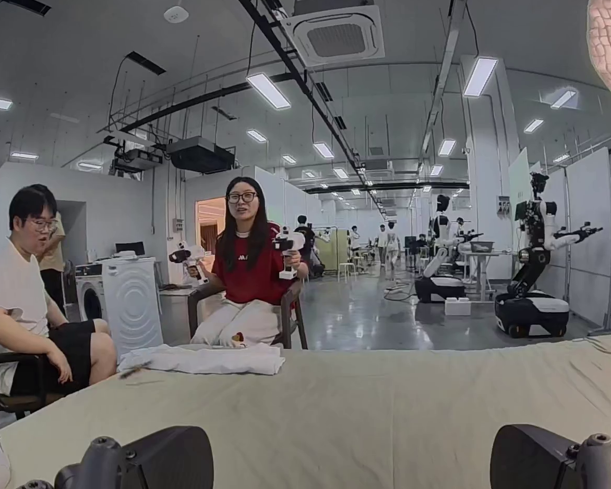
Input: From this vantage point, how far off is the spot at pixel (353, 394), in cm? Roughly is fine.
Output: approx. 65 cm
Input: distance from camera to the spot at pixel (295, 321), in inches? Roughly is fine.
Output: approx. 68 in
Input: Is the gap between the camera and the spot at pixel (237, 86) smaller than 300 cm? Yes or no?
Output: no
